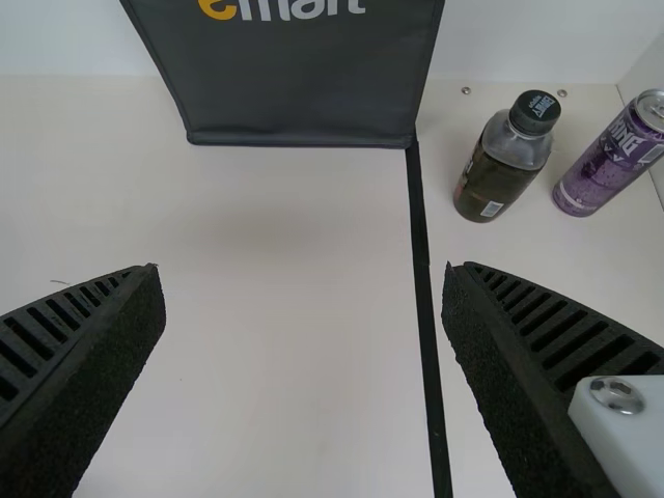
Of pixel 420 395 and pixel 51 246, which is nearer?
pixel 420 395

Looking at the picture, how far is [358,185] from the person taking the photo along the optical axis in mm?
518

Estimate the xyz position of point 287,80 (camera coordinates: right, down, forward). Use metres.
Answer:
(-0.050, -0.186, 0.450)

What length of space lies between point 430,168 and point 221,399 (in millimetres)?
372

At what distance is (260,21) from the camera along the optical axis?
15.08 inches

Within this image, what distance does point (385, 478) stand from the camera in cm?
37.8

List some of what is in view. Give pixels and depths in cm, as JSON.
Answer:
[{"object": "bottle", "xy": [503, 160], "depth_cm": 39.0}, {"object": "purple can", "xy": [614, 156], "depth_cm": 40.7}]

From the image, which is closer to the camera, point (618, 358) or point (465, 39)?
point (618, 358)

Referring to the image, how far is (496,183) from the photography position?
417 mm

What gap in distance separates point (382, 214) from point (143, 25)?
1.044 ft

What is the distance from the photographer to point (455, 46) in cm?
55.7

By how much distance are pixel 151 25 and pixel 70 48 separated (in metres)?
0.26

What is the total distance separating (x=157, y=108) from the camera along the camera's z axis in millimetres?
569

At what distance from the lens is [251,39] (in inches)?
15.84

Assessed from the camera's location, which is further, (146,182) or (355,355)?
(146,182)

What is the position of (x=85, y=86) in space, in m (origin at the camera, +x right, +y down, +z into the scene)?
(-0.359, -0.235, 0.585)

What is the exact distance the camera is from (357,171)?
20.73 inches

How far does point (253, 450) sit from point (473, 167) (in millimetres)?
361
